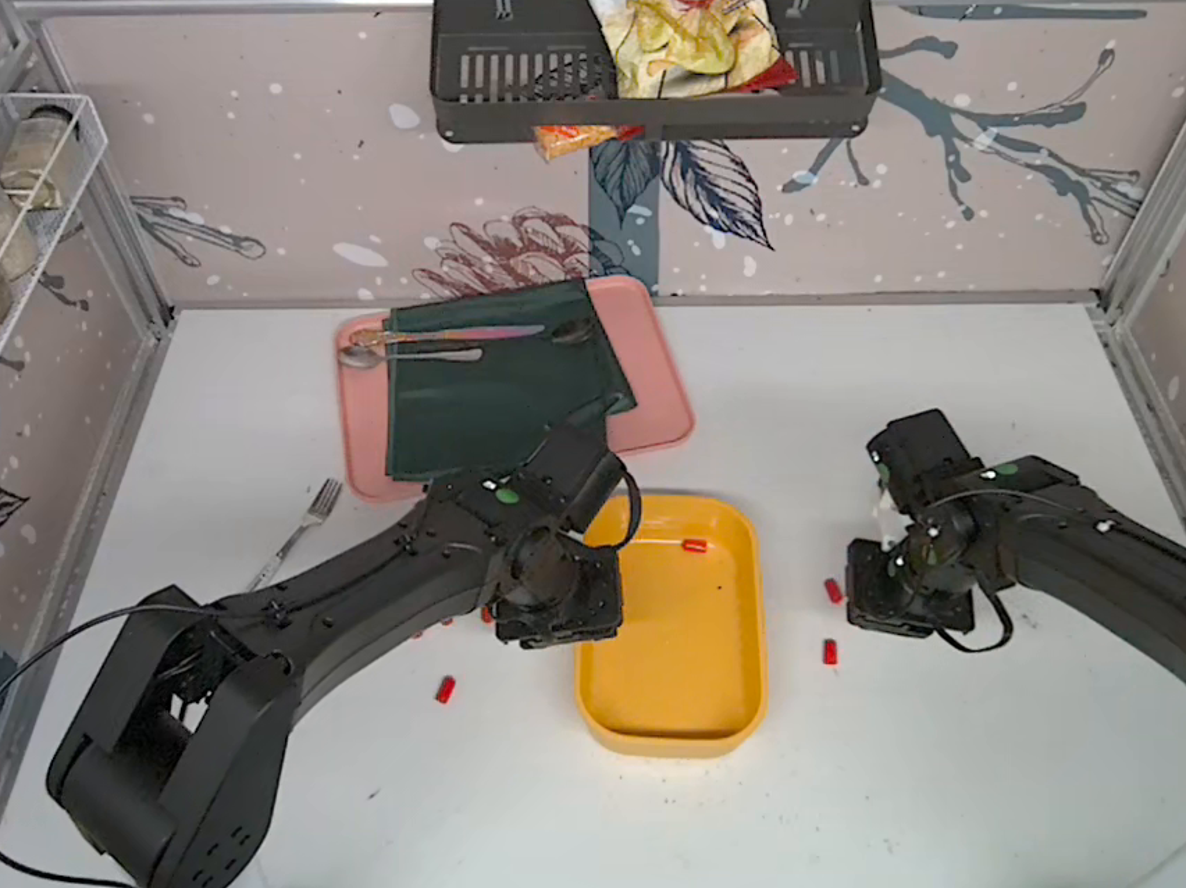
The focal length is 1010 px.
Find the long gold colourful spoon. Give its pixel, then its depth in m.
(366, 332), 1.204 m
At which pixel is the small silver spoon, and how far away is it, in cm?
(356, 355), 116.3 cm
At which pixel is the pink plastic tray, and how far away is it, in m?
(659, 414), 1.111 m
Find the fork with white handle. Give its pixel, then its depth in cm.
(321, 506), 105.2 cm
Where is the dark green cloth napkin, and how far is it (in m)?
(438, 412), 1.122 m
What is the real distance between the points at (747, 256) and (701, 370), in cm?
17.3
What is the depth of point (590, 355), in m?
1.17
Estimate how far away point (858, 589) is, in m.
0.81
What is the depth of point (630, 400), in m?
1.13
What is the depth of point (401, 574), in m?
0.56
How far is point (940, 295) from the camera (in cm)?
127.9
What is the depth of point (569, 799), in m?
0.86
